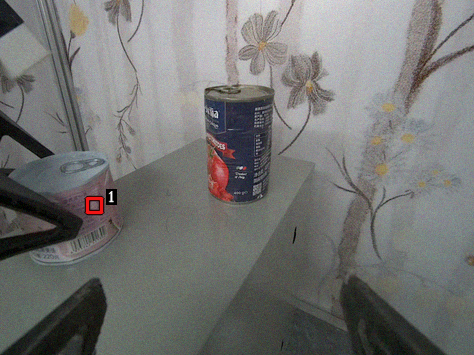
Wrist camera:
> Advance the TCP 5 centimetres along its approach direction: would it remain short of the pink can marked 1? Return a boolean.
True
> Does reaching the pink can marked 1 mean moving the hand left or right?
left
